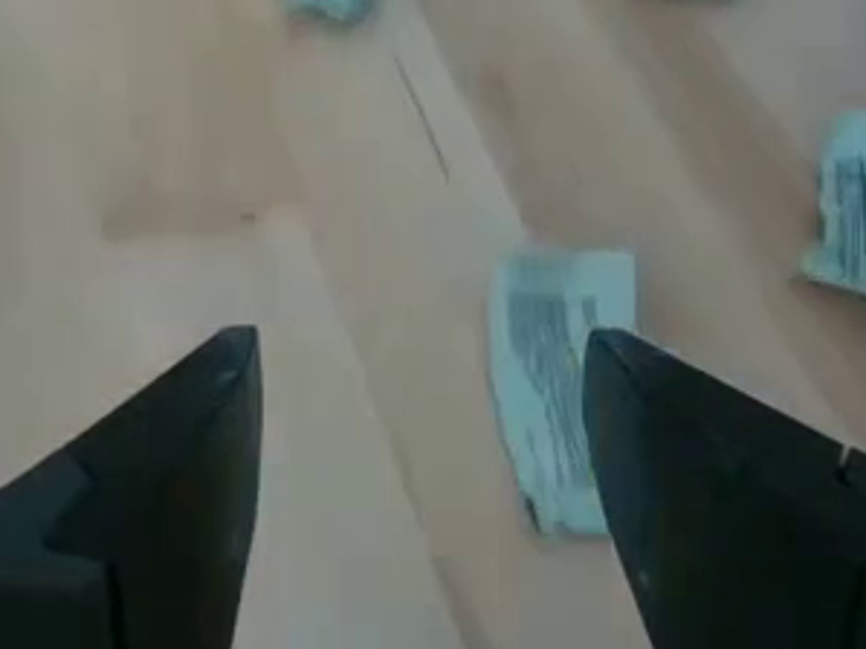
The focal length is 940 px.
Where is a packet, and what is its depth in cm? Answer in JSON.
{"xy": [557, 412], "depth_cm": 17.9}
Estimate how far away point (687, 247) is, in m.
0.206
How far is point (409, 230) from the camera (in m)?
0.201
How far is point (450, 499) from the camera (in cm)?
17.1
